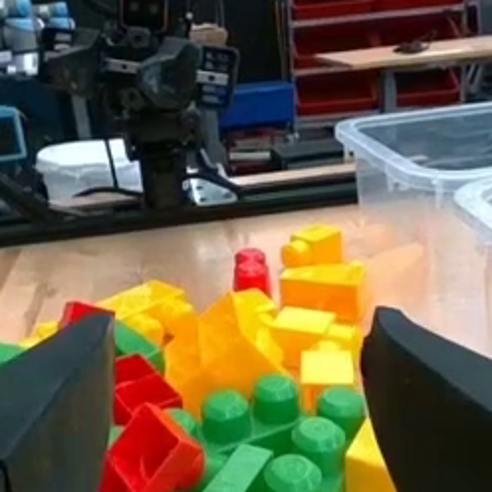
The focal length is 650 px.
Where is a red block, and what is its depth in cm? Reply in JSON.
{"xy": [153, 465], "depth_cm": 30.4}
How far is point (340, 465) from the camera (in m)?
0.307
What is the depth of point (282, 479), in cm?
29.1
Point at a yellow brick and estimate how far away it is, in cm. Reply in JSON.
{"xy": [326, 371], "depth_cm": 37.7}
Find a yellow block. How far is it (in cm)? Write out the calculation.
Location: (326, 288)
Edges: (280, 292), (366, 292)
Span in pixels = 366 - 280 = 86 px
Actual span: about 6.6 cm
Depth = focal length * actual span / span in pixels = 650 * 6.6 / 86 = 49.9 cm
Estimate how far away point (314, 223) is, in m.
0.717
